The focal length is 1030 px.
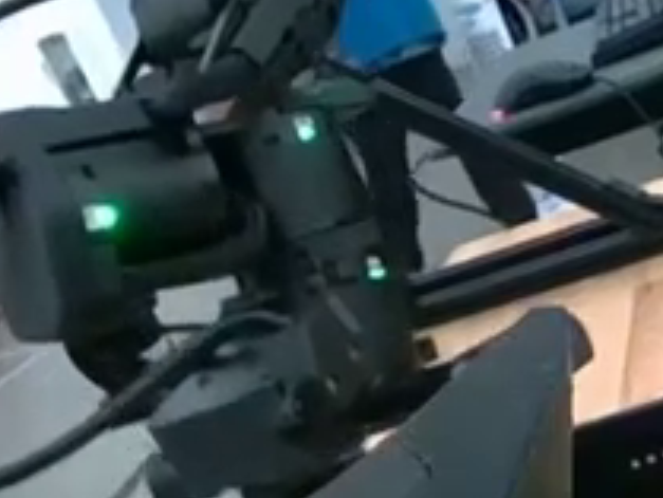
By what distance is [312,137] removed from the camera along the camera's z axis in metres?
0.390

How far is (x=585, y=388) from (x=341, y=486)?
54.3cm

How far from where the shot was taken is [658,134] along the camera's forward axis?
1.034 m

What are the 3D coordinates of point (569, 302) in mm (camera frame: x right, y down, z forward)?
(169, 39, 720)

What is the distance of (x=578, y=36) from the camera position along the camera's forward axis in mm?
1249

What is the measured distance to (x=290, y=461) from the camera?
0.379 meters

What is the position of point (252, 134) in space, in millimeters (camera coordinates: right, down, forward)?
(-26, -41, 384)

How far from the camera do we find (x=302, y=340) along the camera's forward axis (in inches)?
14.58

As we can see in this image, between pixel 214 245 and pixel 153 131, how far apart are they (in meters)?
0.044

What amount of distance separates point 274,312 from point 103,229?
6.3 cm

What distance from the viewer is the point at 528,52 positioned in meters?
1.268

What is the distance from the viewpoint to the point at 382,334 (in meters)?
0.367

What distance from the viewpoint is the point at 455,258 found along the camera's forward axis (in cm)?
90.6

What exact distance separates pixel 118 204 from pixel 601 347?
365 millimetres

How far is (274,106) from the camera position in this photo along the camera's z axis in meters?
0.384

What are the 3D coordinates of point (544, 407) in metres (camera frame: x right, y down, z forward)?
(0.017, 0.012, 0.080)
